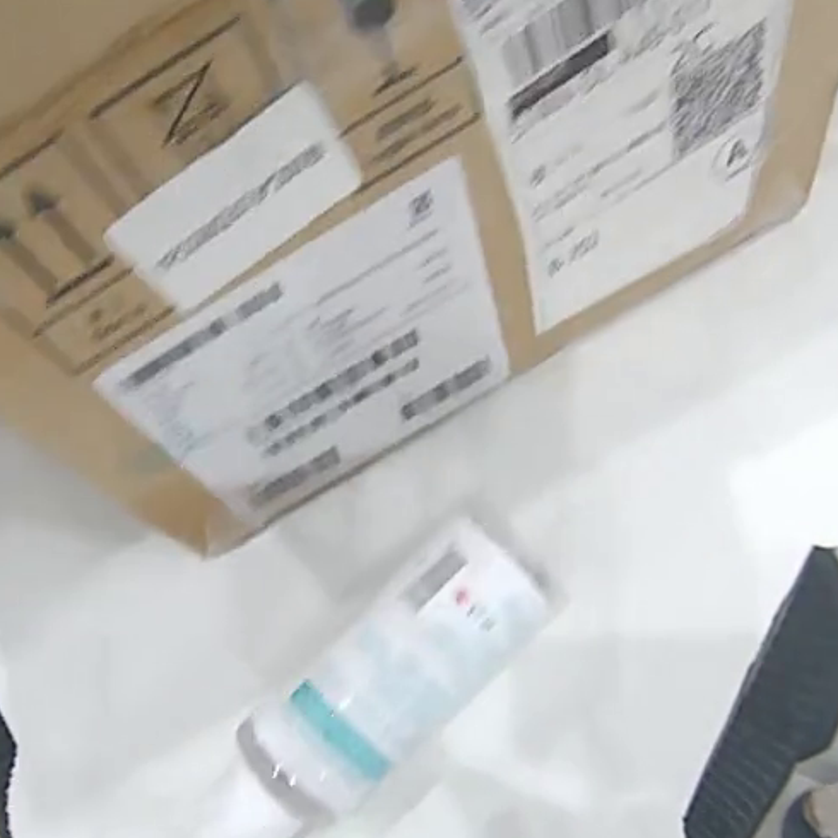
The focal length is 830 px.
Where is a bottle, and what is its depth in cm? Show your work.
Position in the image: (389, 674)
Endpoints: (300, 679), (389, 772)
Apparent span = √((389 − 300)² + (772 − 679)²) = 129 px
True span ≈ 3.5 cm
Distance = focal length × true span / apparent span = 830 × 3.5 / 129 = 22.5 cm
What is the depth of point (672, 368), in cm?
25.8
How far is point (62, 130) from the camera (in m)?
0.141
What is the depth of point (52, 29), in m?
0.119
